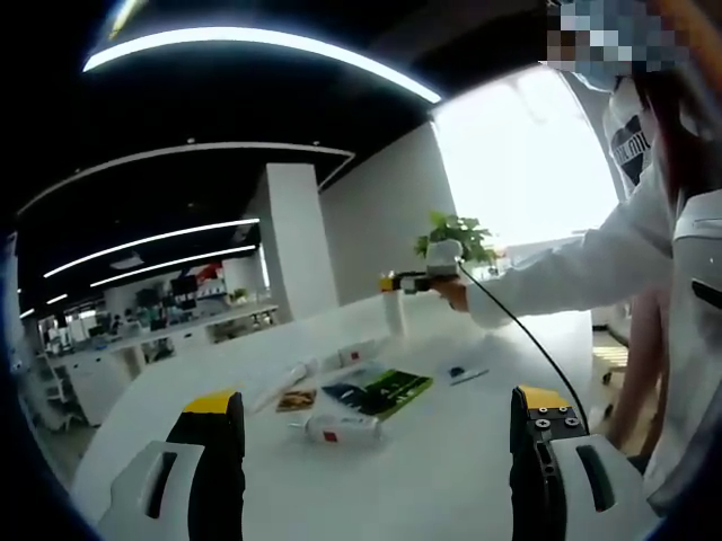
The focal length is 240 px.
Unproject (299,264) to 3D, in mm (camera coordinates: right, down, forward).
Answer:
(-845, -201, 2777)

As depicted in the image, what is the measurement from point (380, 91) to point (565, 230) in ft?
7.083

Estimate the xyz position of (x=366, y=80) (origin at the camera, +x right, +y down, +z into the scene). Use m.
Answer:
(-0.038, -1.887, 1.661)

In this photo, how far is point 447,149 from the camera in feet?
6.852

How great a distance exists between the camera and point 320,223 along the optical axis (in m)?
2.989

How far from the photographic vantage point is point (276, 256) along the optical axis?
268.7 centimetres

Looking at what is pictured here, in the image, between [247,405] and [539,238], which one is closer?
[247,405]

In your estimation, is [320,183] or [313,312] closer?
[313,312]

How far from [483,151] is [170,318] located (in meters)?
5.150

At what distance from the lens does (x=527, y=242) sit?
1.753 metres

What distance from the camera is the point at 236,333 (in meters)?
3.195

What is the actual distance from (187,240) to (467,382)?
5.135 metres

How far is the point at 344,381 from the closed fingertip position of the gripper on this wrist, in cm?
28.9

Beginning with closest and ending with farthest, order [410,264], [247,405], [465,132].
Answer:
[247,405] → [465,132] → [410,264]

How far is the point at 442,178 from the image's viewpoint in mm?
2147

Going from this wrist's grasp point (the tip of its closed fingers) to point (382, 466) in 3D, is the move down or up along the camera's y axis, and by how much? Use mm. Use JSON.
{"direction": "down", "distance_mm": 128}

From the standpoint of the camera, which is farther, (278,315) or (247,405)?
(278,315)

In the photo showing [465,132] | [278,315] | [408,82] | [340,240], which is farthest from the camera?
[340,240]

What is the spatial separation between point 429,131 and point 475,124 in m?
0.512

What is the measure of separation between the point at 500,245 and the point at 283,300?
2.439 meters

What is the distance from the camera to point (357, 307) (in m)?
1.079

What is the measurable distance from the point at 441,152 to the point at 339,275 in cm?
220.2

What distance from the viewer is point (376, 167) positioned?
2.669 m

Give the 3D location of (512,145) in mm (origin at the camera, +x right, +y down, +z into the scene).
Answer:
(1283, -1216, 1614)

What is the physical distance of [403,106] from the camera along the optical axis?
6.898 ft

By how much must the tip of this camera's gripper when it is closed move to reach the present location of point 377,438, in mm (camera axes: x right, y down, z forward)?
(10, 122, 95)

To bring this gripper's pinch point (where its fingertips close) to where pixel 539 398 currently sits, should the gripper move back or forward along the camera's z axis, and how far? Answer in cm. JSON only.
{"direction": "back", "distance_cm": 4.9}
